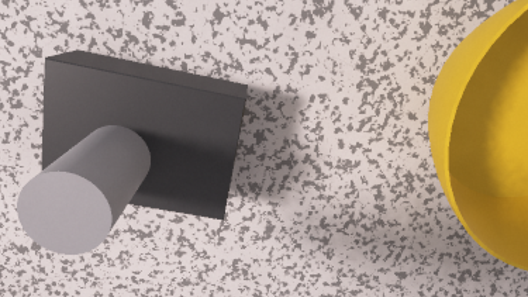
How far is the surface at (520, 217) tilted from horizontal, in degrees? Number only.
73
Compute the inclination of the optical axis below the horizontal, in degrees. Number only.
73
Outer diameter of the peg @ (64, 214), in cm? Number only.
2.4
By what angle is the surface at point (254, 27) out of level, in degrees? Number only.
0
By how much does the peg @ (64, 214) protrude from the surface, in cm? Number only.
5.0
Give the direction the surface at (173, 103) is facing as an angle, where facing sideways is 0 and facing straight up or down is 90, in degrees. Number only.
90
